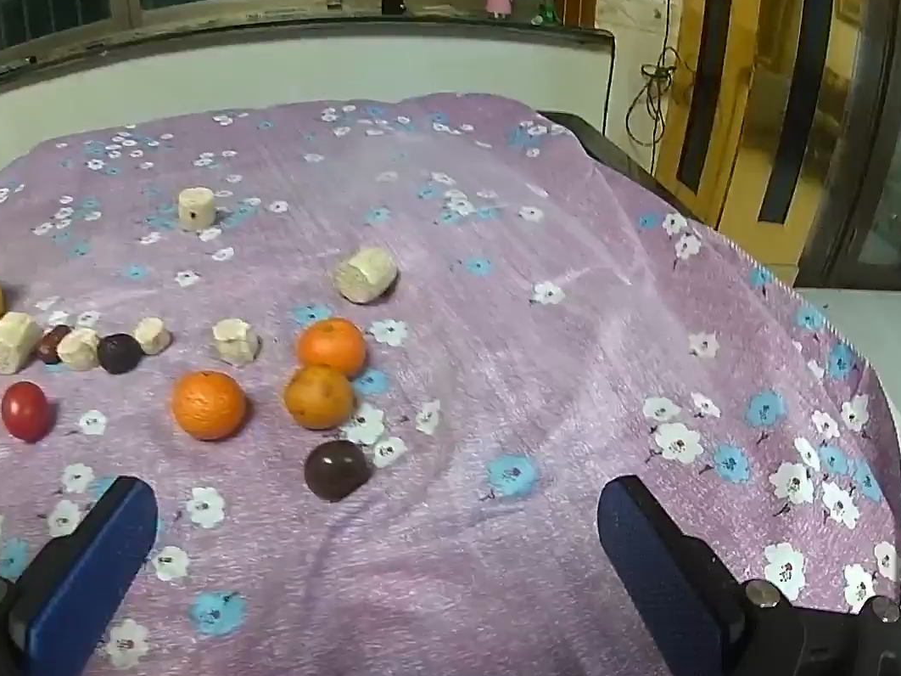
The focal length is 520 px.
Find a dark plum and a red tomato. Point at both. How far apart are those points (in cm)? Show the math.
Dark plum: at (336, 470), depth ≈ 20.8 cm
Red tomato: at (26, 411), depth ≈ 22.3 cm
Offset in the image plane ≈ 16.4 cm
Depth offset = 22.3 - 20.8 = 1.5 cm
Total distance = sqrt(offset in the image plane^2 + depth offset^2) = sqrt(16.4^2 + 1.5^2) = 16.5 cm
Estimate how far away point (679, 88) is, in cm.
118.5
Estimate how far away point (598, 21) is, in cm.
113.7
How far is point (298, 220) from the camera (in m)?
0.419
